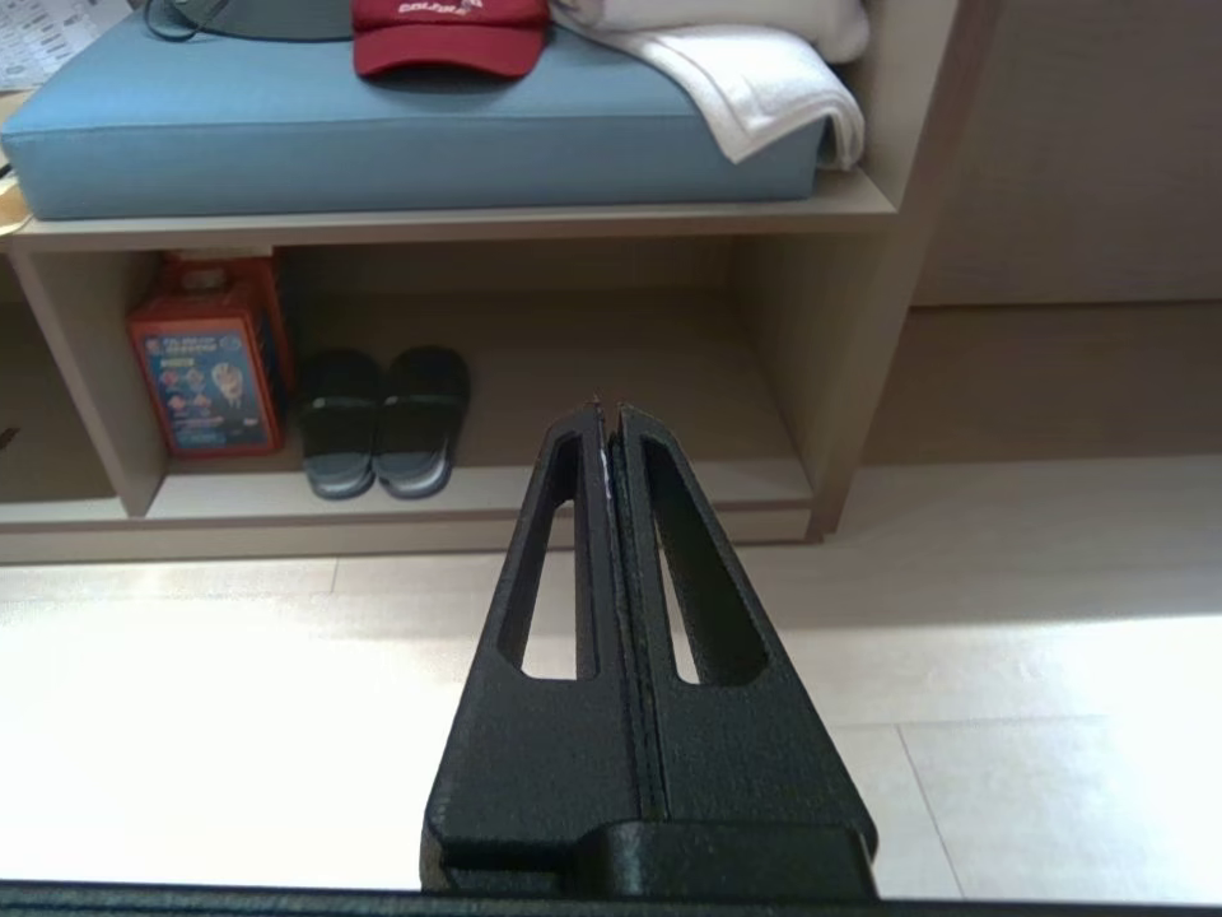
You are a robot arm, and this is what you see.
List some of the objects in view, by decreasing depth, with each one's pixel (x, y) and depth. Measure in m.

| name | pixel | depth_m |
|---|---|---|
| black slide sandal | [339, 390] | 1.064 |
| black slide sandal | [423, 408] | 1.045 |
| red box | [214, 386] | 0.962 |
| white towel | [754, 87] | 0.695 |
| blue cushion | [139, 124] | 0.694 |

